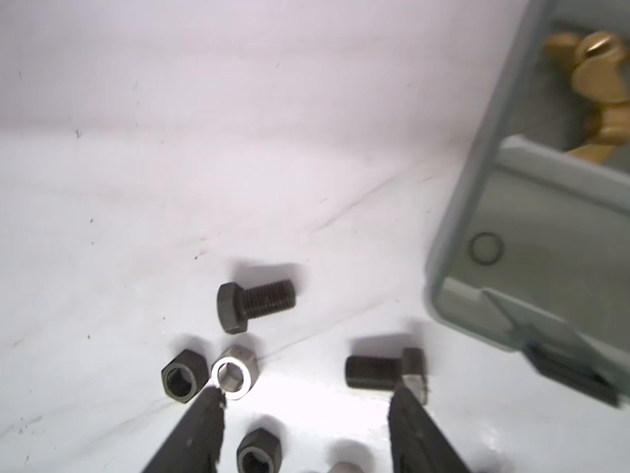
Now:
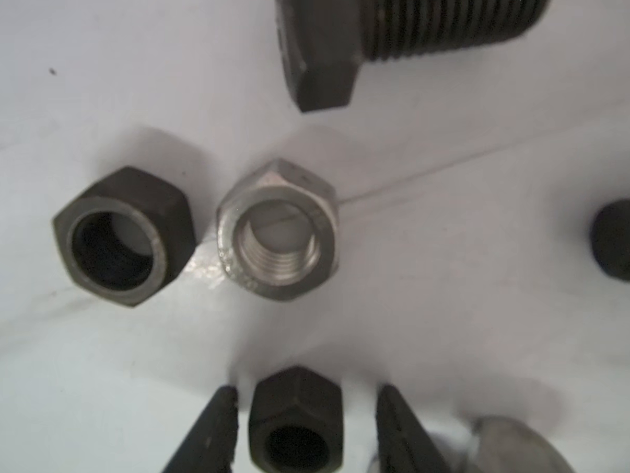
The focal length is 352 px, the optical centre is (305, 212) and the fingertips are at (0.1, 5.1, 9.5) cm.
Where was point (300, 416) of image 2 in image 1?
[252, 449]
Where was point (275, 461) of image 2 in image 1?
out of view
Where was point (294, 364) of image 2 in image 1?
[253, 429]
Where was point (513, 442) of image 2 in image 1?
[343, 471]
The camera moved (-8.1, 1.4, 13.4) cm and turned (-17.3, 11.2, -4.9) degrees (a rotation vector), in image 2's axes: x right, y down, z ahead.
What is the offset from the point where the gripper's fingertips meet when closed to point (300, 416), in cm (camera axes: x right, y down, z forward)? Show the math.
Same point in image 1: (252, 449)
Lens distortion: small
Corrected for the turn = (252, 449) rotated by (17.3, -11.2, 4.9) degrees = (176, 317)
Parallax in x = 176 - 300 = -124 px
Pixels from centre = 176 - 305 = -129 px
Depth = (focal length * move right - pixels from centre * move ahead) / parallax = (352 * (-8.1) - (-129) * 13.4) / (-124) = (-2851.2 - (-1728.6)) / (-124) = -1122.6 / (-124) = 9.1 cm
Right of the camera ~ -0.1 cm
Down from the camera ~ 4.9 cm
From the fingertips = (right, down, depth) - fingertips = (-0.1, 4.9, 9.1) - (0.1, 5.1, 9.5) = (-0.2, -0.2, -0.4) cm
Would closing now pinch that exact spot? yes
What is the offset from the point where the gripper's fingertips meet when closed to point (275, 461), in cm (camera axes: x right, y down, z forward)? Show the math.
Same point in image 1: out of view, so can't triangulate
Depth by eye ~ 9.0 cm
Right of the camera ~ -0.8 cm
Down from the camera ~ 5.9 cm
From the fingertips = (right, down, depth) - fingertips = (-0.8, 5.9, 9.0) - (0.1, 5.1, 9.5) = (-0.9, 0.8, -0.5) cm
Would closing now pinch that exact spot? yes
